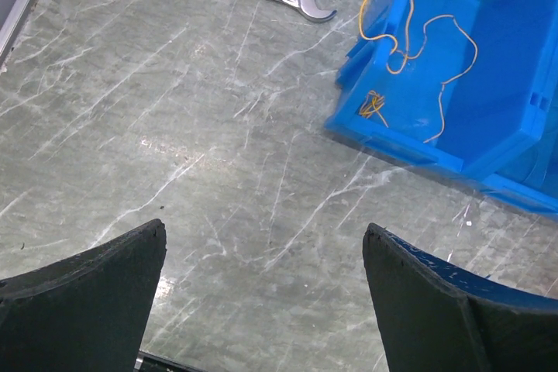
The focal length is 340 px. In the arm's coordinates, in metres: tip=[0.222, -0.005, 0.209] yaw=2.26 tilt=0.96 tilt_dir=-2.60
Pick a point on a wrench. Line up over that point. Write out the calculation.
Wrench: pixel (318, 15)
Where the gripper would land: (232, 215)
Offset right in the picture ≈ 0.086 m
Offset up in the picture ≈ 0.214 m
Picture right, in the arm's axes = (cos(yaw), sin(yaw)) = (cos(2.26), sin(2.26)) = (-0.636, 0.772)
Picture up, in the arm's axes = (-sin(yaw), cos(yaw)) = (-0.772, -0.636)
Move = offset right × picture right + offset up × picture up = 0.086 × (-0.636, 0.772) + 0.214 × (-0.772, -0.636) = (-0.220, -0.070) m
New position = tip + move = (0.222, -0.005) + (-0.220, -0.070) = (0.002, -0.075) m
Distance to move = √((-0.220)² + (-0.070)²) = 0.231 m
Lined up before moving (within 0.02 m)? 0.231 ≥ 0.02, so no
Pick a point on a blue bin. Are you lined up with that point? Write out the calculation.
Blue bin: pixel (497, 101)
Where the gripper would land: (232, 215)
Offset right in the picture ≈ 0.240 m
Offset up in the picture ≈ 0.111 m
Picture right, in the arm's axes = (cos(yaw), sin(yaw)) = (cos(2.26), sin(2.26)) = (-0.636, 0.772)
Picture up, in the arm's axes = (-sin(yaw), cos(yaw)) = (-0.772, -0.636)
Move = offset right × picture right + offset up × picture up = 0.240 × (-0.636, 0.772) + 0.111 × (-0.772, -0.636) = (-0.238, 0.115) m
New position = tip + move = (0.222, -0.005) + (-0.238, 0.115) = (-0.016, 0.110) m
Distance to move = √((-0.238)² + 0.115²) = 0.264 m
Lined up (within 0.02 m)? 0.264 ≥ 0.02, so no
